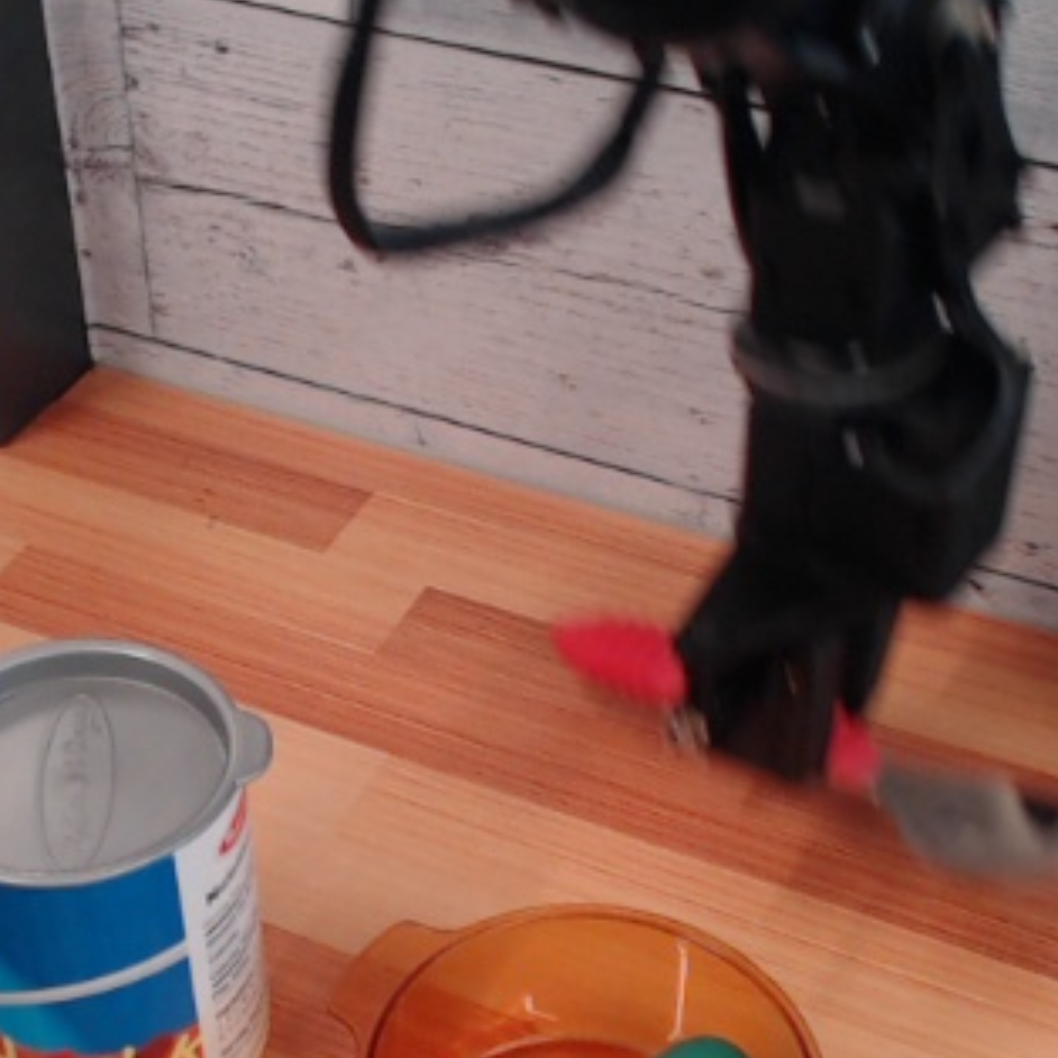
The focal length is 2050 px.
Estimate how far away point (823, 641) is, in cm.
42.1
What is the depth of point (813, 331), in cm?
38.5
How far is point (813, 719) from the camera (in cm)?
43.4
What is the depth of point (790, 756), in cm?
45.6
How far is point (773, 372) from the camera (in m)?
0.39
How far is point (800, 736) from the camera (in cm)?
43.8
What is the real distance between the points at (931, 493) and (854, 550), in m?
0.03
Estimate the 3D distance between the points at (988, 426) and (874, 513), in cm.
2.9
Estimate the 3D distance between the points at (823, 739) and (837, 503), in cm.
6.2
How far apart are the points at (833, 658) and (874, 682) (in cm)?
4.5
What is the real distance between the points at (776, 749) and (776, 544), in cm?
5.6
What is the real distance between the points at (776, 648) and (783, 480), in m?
0.04
